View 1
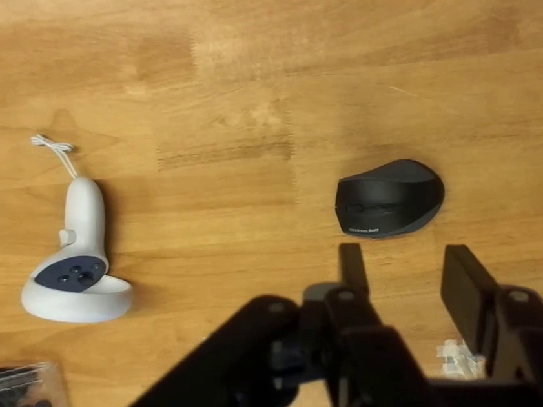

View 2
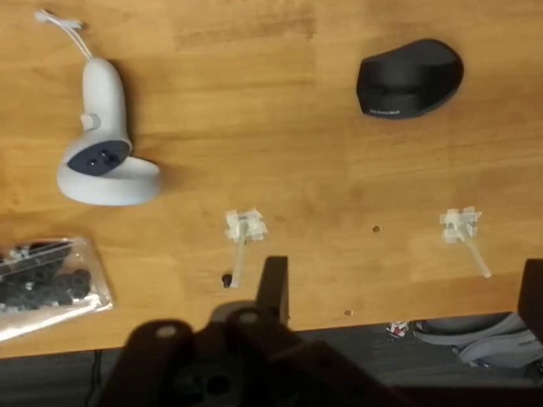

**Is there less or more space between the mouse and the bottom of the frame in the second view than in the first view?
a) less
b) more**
b) more

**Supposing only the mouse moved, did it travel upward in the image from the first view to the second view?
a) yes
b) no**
a) yes

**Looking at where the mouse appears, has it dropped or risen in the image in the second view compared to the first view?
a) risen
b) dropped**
a) risen

